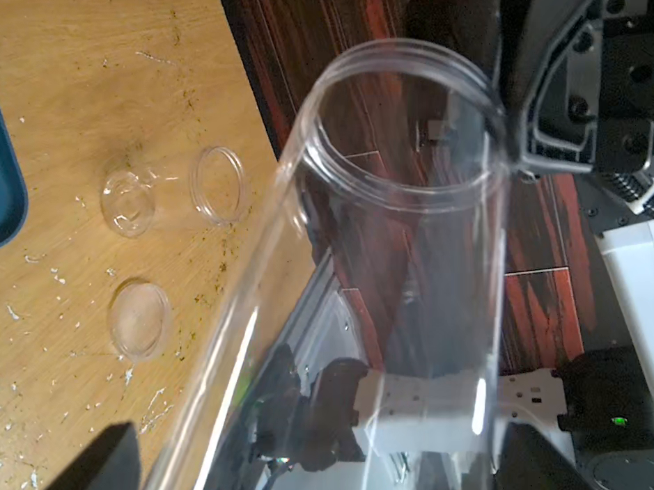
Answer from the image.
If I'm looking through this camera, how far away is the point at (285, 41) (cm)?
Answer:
67.2 cm.
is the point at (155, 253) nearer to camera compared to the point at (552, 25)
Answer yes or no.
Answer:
No.
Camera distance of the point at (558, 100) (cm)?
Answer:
15.4 cm.
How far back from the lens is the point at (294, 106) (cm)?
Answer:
71.3 cm.
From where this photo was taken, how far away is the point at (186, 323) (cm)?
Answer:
51.3 cm.
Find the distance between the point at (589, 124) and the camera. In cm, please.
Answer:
16.5 cm.
